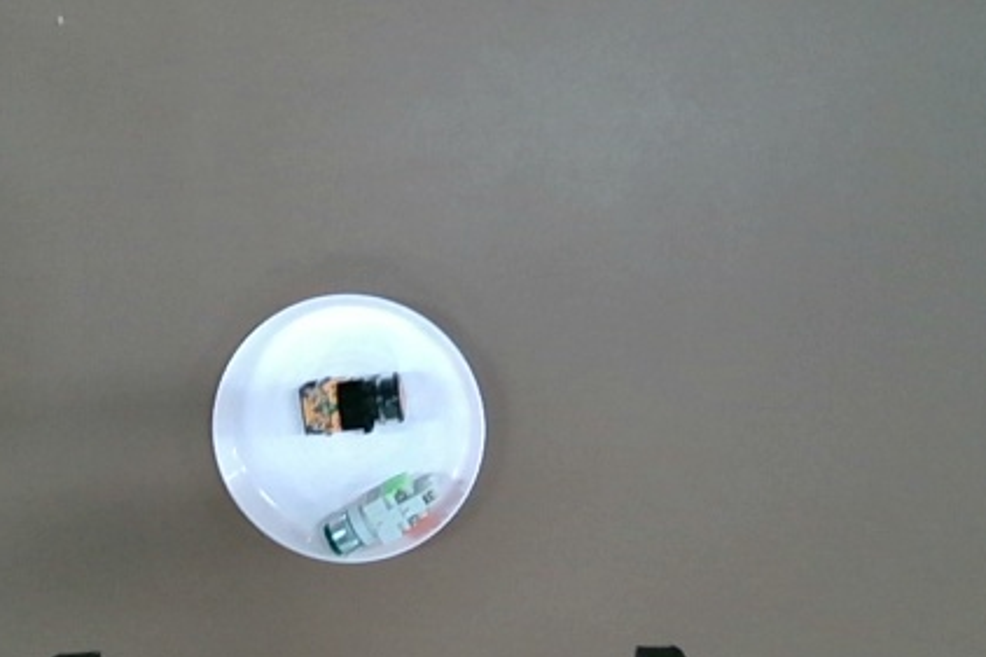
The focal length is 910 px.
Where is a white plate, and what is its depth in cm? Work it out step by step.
Location: (290, 480)
Endpoints: (213, 429), (484, 429)
Size in the image = 484 - 213 = 271 px
Real size: about 18.5 cm
Distance from the camera = focal length * real size / size in the image = 910 * 18.5 / 271 = 62.1 cm
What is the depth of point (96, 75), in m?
0.605
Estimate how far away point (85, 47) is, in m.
0.603
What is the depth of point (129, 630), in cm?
64.8
